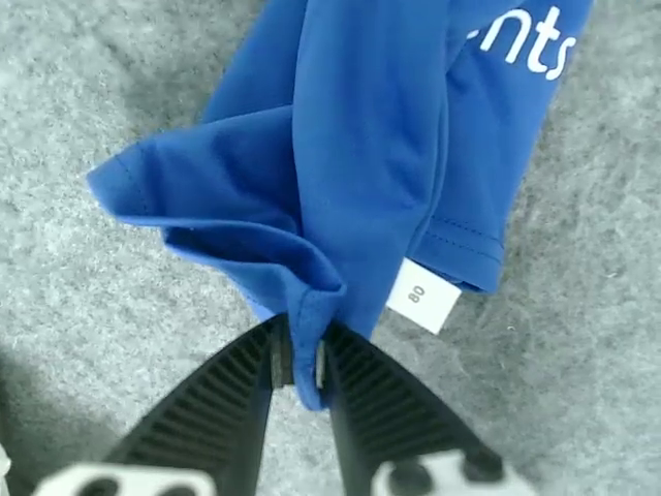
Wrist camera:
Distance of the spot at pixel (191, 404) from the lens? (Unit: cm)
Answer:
9.4 centimetres
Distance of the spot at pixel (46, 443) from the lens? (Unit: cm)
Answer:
22.7 centimetres
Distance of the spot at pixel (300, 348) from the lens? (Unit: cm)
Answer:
12.6 centimetres
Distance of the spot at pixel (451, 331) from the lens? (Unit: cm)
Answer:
20.5 centimetres
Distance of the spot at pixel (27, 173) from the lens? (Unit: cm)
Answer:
17.7 centimetres
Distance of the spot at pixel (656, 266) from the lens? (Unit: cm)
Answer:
19.4 centimetres
